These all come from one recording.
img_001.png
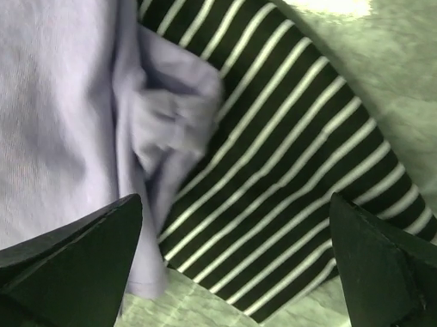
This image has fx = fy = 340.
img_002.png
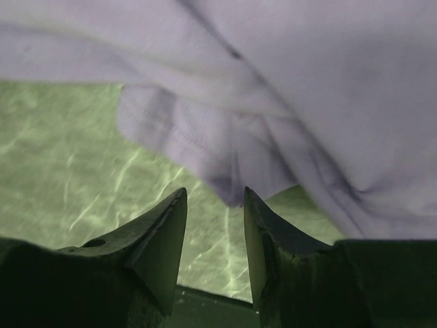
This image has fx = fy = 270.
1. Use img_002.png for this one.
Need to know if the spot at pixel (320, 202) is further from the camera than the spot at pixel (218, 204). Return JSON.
{"estimate": false}
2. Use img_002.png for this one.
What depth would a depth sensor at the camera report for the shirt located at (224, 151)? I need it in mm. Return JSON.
{"estimate_mm": 160}
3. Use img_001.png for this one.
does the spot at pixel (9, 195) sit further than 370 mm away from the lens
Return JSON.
{"estimate": false}
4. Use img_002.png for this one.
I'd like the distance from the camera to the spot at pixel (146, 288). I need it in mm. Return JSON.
{"estimate_mm": 76}
